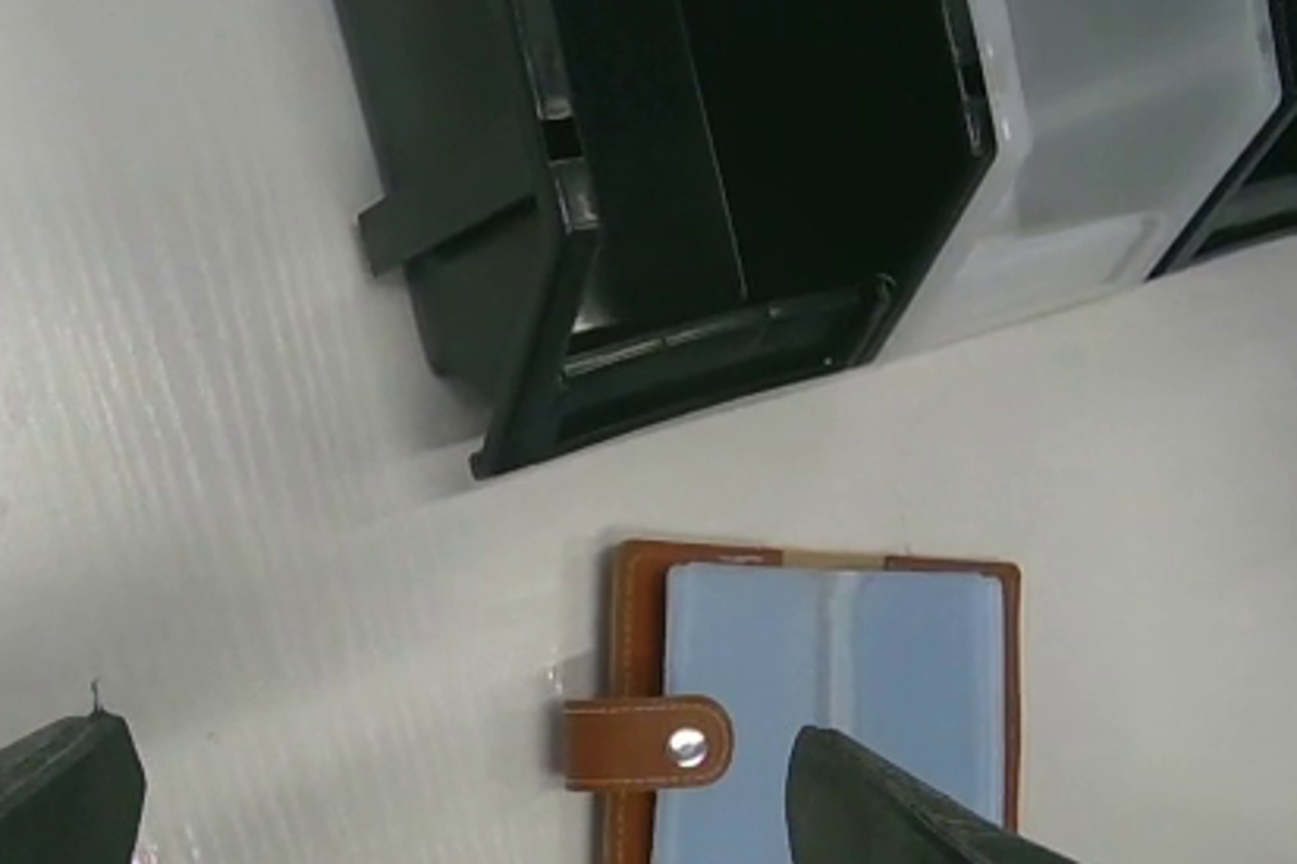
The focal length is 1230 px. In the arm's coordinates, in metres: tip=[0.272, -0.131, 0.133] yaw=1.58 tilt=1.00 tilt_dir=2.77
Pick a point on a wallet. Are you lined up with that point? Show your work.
Wallet: at (739, 642)
Spot straight below the gripper: (183, 686)
Offset right in the image ≈ 0.139 m
Offset up in the image ≈ 0.009 m
Image right, in the arm's axes = (cos(yaw), sin(yaw)) = (cos(1.58), sin(1.58)) = (-0.009, 1.000)
Image up, in the arm's axes = (-sin(yaw), cos(yaw)) = (-1.000, -0.009)
Move = offset right × image right + offset up × image up = 0.139 × (-0.009, 1.000) + 0.009 × (-1.000, -0.009) = (-0.010, 0.139) m
Target = tip + move = (0.272, -0.131) + (-0.010, 0.139) = (0.262, 0.008) m
Length of the move = √((-0.010)² + 0.139²) = 0.139 m
Lined up (within 0.02 m)? 0.139 ≥ 0.02, so no
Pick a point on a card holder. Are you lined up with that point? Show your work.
Card holder: at (642, 743)
Spot straight below the gripper: (183, 686)
Offset right in the image ≈ 0.101 m
Offset up in the image ≈ -0.014 m
Image right, in the arm's axes = (cos(yaw), sin(yaw)) = (cos(1.58), sin(1.58)) = (-0.009, 1.000)
Image up, in the arm's axes = (-sin(yaw), cos(yaw)) = (-1.000, -0.009)
Move = offset right × image right + offset up × image up = 0.101 × (-0.009, 1.000) + (-0.014) × (-1.000, -0.009) = (0.013, 0.101) m
Target = tip + move = (0.272, -0.131) + (0.013, 0.101) = (0.285, -0.030) m
Length of the move = √(0.013² + 0.101²) = 0.102 m
Lined up (within 0.02 m)? 0.102 ≥ 0.02, so no
